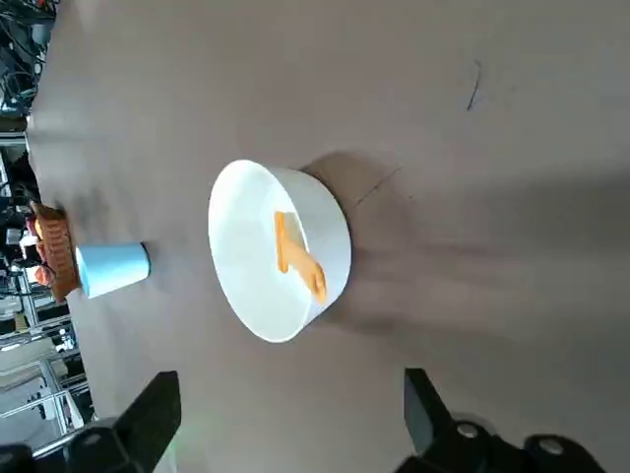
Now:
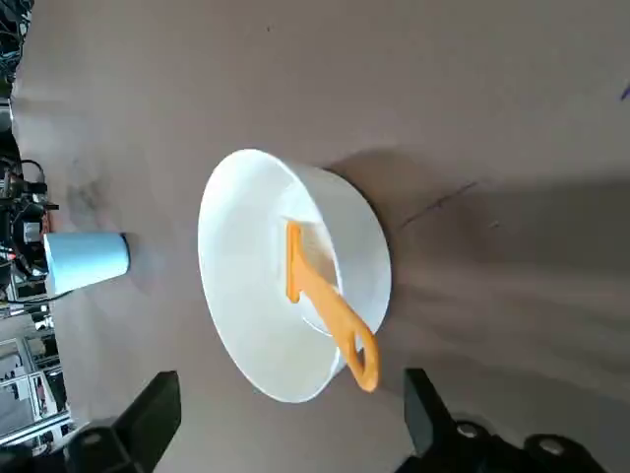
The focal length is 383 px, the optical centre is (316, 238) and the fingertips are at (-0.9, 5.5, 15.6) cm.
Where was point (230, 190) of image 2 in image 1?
[231, 193]
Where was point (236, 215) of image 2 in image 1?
[237, 212]
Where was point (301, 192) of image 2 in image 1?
[283, 189]
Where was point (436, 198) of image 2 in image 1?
[375, 182]
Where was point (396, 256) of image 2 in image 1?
[353, 231]
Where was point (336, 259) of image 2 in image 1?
[303, 230]
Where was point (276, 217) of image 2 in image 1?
[267, 211]
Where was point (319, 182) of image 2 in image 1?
[291, 179]
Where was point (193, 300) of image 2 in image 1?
[208, 292]
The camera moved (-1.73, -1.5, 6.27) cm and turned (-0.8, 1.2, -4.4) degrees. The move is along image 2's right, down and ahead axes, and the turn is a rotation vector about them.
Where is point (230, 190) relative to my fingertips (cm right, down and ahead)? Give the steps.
In image 1: (231, 193)
Lens distortion: small
With the camera's turn undone = (231, 193) rotated by (0.8, -1.2, 4.4) degrees = (226, 181)
Disparity in y = 181 - 190 = -9 px, too small to triangulate
Estimated depth ≈ 21.3 cm
Right of the camera = (x - centre x) * depth / focal length = (230 - 316) * 21.3 / 383 = -4.8 cm
Down from the camera = (y - centre y) * depth / focal length = (190 - 238) * 21.3 / 383 = -2.7 cm
From the fingertips = (right, down, depth) - fingertips = (-4.8, -2.7, 21.3) - (-0.9, 5.5, 15.6) = (-3.9, -8.2, 5.7) cm
If I closed now, would that point be between the fingertips? no
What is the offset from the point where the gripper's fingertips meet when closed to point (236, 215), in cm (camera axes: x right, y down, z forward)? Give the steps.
In image 1: (237, 212)
Lens distortion: small
With the camera's turn undone = (237, 212) rotated by (0.8, -1.2, 4.4) degrees = (231, 200)
Disparity in y = 200 - 215 = -15 px
Pixels from centre = 200 - 238 = -38 px
Depth = (focal length * move down - pixels from centre * move ahead) / disparity = (383 * (-1.5) - (-38) * 6.27) / (-15) = (-574.5 - (-238.26)) / (-15) = -336.24 / (-15) = 22.4 cm
Right of the camera = (x - centre x) * depth / focal length = (236 - 316) * 22.4 / 383 = -4.7 cm
Down from the camera = (y - centre y) * depth / focal length = (215 - 238) * 22.4 / 383 = -1.3 cm
From the fingertips = (right, down, depth) - fingertips = (-4.7, -1.3, 22.4) - (-0.9, 5.5, 15.6) = (-3.8, -6.8, 6.8) cm
If I closed now, would that point be between the fingertips? no
